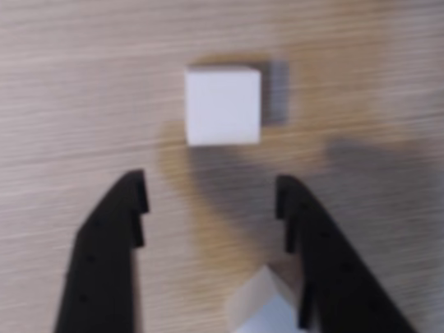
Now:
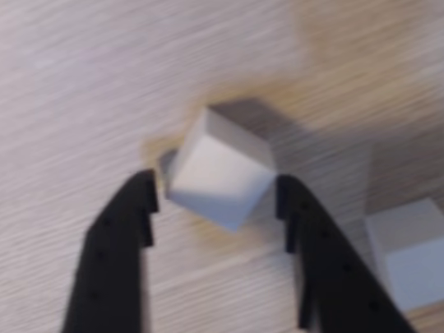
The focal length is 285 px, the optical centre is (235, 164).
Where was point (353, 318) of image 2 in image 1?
on the gripper
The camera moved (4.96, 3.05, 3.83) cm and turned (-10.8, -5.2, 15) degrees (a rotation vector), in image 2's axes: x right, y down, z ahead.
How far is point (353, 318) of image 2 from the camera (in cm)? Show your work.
Match in image 1: it moves with the camera, so can't triangulate
Estimated depth ≈ 7.2 cm
